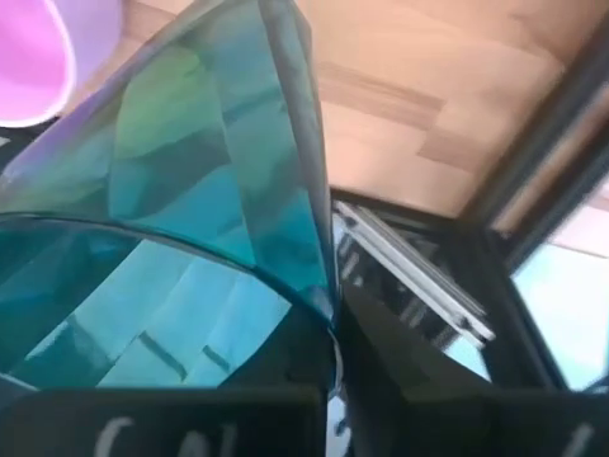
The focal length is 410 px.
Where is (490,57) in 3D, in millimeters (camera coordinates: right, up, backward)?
(127, 117, -283)

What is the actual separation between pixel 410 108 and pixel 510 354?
18.3 cm

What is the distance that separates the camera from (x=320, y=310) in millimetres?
82

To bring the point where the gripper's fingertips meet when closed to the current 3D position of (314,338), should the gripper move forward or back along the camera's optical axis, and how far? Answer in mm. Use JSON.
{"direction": "back", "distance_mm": 39}

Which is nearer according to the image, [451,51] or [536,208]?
[451,51]

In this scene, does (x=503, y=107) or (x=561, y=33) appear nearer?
(x=561, y=33)

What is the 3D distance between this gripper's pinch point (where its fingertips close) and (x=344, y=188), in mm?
249

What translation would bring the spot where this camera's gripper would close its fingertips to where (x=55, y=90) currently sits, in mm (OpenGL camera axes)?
(-138, 89, -101)

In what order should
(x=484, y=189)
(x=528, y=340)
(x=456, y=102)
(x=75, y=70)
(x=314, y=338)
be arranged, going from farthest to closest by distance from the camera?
(x=484, y=189), (x=456, y=102), (x=528, y=340), (x=75, y=70), (x=314, y=338)

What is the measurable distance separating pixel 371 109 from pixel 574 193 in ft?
0.594

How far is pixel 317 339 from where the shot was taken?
7.0cm

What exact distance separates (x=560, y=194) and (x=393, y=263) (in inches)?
5.82

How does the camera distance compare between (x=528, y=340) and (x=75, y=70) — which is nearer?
(x=75, y=70)

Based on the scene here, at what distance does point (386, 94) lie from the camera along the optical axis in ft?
0.974

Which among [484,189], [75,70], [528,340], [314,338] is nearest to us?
[314,338]

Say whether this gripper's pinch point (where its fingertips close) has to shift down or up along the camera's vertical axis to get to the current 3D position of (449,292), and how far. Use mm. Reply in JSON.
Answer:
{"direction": "down", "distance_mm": 29}

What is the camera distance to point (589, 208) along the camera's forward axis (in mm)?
365

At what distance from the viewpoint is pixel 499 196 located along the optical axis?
340 mm

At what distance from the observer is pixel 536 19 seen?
10.54 inches

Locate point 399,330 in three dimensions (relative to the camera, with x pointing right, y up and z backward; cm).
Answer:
(1.7, -1.8, -7.4)

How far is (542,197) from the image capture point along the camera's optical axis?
349mm

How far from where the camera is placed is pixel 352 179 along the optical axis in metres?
0.345

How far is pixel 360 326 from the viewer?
7.7 centimetres

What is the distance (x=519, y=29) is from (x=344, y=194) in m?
0.170

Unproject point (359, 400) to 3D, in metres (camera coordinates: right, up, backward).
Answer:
(0.011, -0.033, -0.080)

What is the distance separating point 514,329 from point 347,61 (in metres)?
0.212

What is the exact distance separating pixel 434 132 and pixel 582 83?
0.326 ft
